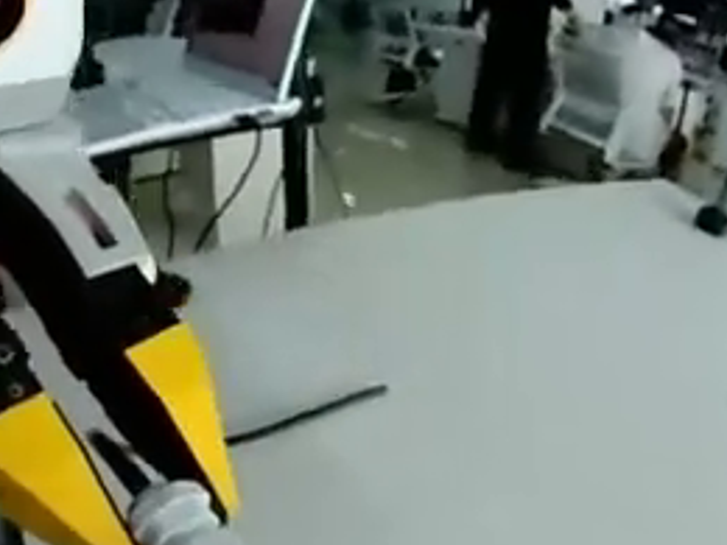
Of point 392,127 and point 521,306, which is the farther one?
point 392,127

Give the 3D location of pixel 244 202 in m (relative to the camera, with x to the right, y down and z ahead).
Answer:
(-0.408, -0.255, 2.055)

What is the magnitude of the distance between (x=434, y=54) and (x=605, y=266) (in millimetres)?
3886

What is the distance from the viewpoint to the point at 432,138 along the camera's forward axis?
4.059 metres

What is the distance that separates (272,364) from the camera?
0.452 meters

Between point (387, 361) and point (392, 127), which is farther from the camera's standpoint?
point (392, 127)

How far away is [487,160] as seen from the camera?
3722 mm

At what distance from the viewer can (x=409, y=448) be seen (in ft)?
1.254

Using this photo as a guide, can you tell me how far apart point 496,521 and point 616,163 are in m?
2.786

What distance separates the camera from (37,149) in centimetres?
15.5

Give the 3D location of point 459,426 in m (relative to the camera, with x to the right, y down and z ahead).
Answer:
(0.069, 0.107, 0.407)

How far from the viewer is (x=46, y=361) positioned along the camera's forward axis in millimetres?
434

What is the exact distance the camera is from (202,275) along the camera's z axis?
572 millimetres

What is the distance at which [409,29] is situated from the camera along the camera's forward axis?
14.013 feet

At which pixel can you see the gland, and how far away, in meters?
(191, 543), 0.102 meters

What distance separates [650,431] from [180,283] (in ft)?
1.372

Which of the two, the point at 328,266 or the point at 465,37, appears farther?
the point at 465,37

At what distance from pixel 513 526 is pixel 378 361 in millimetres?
179
